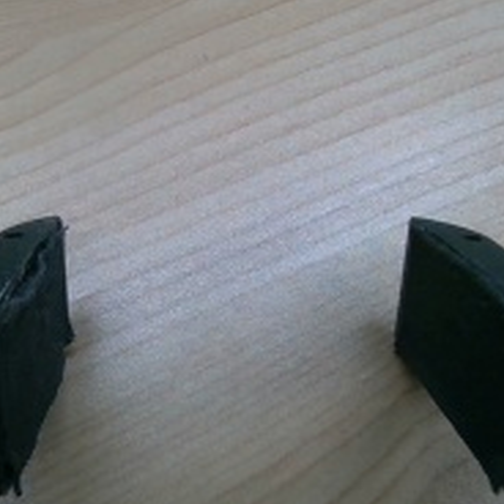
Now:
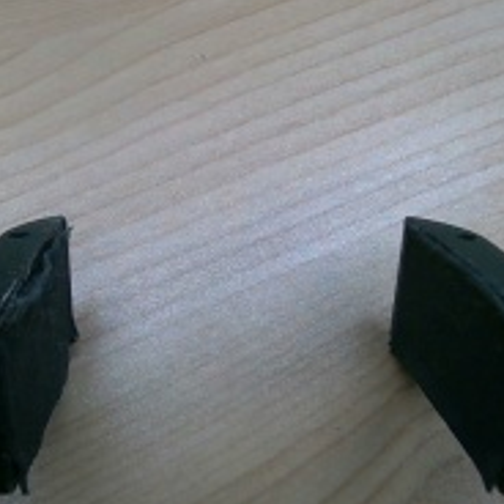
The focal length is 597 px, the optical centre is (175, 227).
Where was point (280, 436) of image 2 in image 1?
[285, 439]
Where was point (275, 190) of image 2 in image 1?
[278, 191]
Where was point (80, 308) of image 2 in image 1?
[83, 310]
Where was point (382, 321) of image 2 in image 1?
[387, 324]
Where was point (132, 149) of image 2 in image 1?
[135, 150]
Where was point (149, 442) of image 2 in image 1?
[153, 445]
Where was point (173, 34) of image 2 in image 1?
[176, 34]
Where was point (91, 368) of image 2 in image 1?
[95, 371]
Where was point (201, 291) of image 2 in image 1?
[205, 293]
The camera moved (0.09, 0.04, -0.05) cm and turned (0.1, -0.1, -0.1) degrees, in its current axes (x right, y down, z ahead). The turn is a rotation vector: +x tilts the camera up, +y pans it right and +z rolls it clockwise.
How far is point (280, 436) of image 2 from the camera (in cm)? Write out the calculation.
Match in image 1: (285, 439)
Lens distortion: small
With the camera's turn undone = (285, 439) rotated by (-0.1, 0.1, 0.1) degrees = (286, 440)
Parallax in x = 286 - 280 = 6 px, too small to triangulate
Depth by eye ≈ 10.0 cm
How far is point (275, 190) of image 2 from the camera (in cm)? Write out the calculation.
Match in image 1: (278, 191)
Lens distortion: small
With the camera's turn undone = (278, 191) rotated by (-0.1, 0.1, 0.1) degrees = (279, 192)
Parallax in x = 279 - 275 = 4 px, too small to triangulate
Depth by eye ≈ 12.5 cm
